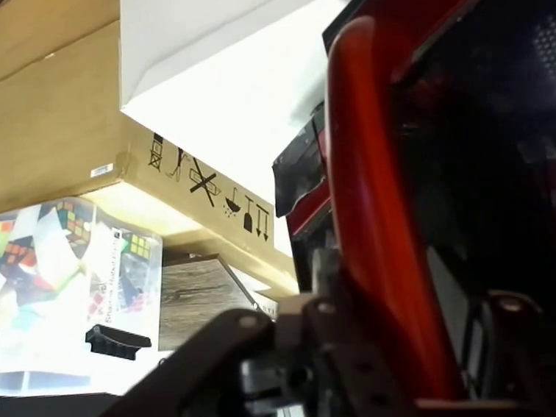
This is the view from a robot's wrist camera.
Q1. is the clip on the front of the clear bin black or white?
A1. the clip is black.

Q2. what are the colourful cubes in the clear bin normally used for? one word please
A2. puzzles

Q3. am i right that the surface at (262, 207) is further from camera than the handle at (367, 158)
A3. Yes

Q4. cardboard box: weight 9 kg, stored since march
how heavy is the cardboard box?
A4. 9 kg

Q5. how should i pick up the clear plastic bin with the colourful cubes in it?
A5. keep it level and support it from underneath so the contents don't spill or shift.

